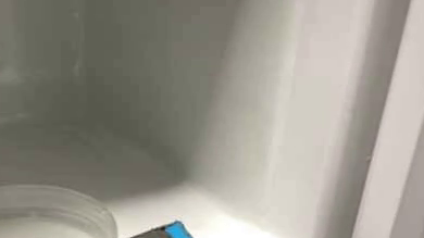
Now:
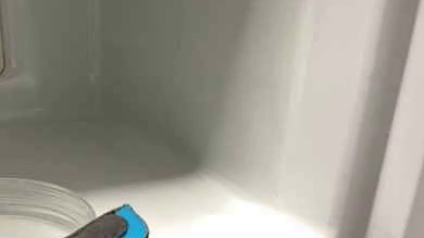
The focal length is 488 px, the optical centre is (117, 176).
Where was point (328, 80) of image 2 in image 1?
[311, 108]
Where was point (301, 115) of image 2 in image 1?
[285, 138]
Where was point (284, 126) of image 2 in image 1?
[268, 147]
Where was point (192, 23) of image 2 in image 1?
[177, 35]
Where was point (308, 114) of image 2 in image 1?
[291, 138]
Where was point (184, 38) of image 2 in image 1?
[169, 49]
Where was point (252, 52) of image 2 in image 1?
[237, 71]
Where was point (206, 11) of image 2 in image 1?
[190, 25]
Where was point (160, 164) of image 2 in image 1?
[146, 175]
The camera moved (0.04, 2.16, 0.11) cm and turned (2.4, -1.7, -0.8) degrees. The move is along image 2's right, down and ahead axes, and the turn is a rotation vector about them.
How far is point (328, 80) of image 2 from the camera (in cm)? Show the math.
Same point in image 1: (311, 108)
Lens distortion: small
With the camera's turn undone = (311, 108) rotated by (-2.4, 1.7, 0.8) degrees = (328, 131)
Parallax in y = 131 - 80 = 51 px
Pixels from centre = 131 - 176 = -45 px
Depth = (focal length * move down - pixels from centre * move ahead) / parallax = (488 * 2.16 - (-45) * 0.11) / 51 = (1054.08 - (-4.95)) / 51 = 1059.03 / 51 = 20.8 cm
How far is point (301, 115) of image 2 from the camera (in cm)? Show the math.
Same point in image 1: (285, 138)
Lens distortion: small
With the camera's turn undone = (285, 138) rotated by (-2.4, 1.7, 0.8) degrees = (301, 161)
Parallax in y = 161 - 115 = 46 px
Pixels from centre = 161 - 176 = -15 px
Depth = (focal length * move down - pixels from centre * move ahead) / parallax = (488 * 2.16 - (-15) * 0.11) / 46 = (1054.08 - (-1.65)) / 46 = 1055.73 / 46 = 23.0 cm
